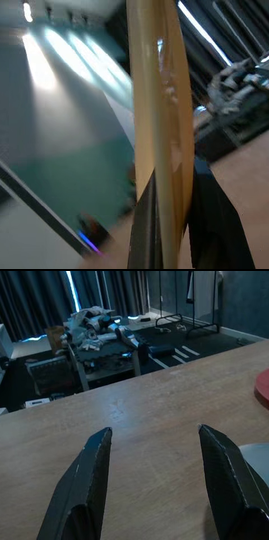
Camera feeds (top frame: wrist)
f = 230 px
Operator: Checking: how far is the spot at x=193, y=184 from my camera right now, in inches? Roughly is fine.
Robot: 3 in
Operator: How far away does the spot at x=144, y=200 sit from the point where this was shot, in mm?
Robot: 75 mm
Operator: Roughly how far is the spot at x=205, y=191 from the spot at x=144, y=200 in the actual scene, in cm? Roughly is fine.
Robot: 2 cm
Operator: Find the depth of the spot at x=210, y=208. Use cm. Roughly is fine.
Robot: 7 cm
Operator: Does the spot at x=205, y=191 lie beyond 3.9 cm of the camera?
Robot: Yes
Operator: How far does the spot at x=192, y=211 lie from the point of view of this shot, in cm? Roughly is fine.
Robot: 7 cm
